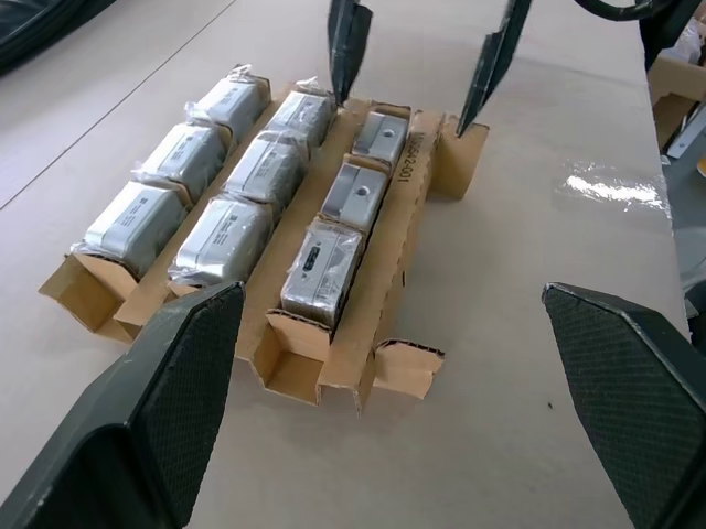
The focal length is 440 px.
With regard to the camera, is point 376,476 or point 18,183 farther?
point 18,183

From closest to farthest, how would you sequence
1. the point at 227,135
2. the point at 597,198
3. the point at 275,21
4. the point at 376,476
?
the point at 376,476 < the point at 227,135 < the point at 597,198 < the point at 275,21

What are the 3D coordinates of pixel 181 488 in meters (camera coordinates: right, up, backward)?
(-0.028, -0.035, -0.069)

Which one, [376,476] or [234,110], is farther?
[234,110]

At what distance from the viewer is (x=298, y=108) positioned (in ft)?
0.776

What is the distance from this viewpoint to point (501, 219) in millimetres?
257

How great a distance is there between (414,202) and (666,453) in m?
0.160

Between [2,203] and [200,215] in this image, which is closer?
[200,215]

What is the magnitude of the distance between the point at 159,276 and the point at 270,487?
0.324 ft

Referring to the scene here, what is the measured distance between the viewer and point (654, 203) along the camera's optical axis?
0.887 ft

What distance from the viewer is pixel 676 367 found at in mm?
63

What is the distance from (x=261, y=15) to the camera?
0.399 metres

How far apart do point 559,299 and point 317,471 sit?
4.64 inches

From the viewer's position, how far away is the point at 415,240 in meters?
0.232

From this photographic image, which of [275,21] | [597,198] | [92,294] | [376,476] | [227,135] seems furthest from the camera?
[275,21]

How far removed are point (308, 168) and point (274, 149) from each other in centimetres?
2.1

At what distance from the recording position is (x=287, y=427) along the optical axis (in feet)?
0.582

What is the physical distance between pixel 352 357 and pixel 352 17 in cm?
14.9

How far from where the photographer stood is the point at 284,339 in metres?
0.186

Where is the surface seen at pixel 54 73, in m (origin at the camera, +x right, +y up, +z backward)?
(-0.229, 0.150, -0.328)

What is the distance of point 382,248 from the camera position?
0.197m

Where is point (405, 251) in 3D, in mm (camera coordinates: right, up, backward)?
(24, 8, -203)

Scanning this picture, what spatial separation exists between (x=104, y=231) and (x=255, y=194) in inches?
2.60
